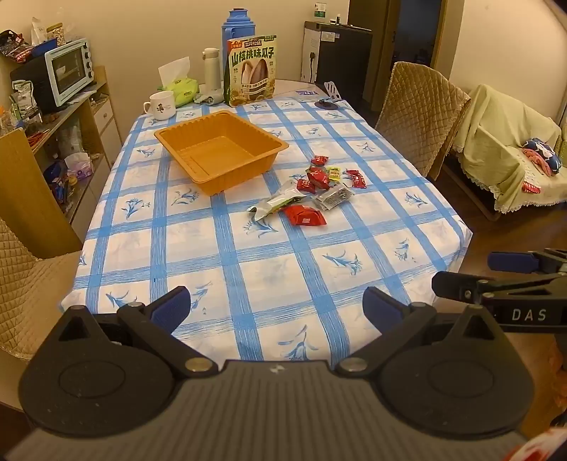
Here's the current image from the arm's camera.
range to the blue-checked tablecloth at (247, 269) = 40 cm
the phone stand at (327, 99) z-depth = 91 cm
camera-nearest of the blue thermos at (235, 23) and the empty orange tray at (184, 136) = The empty orange tray
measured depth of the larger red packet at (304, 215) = 45 cm
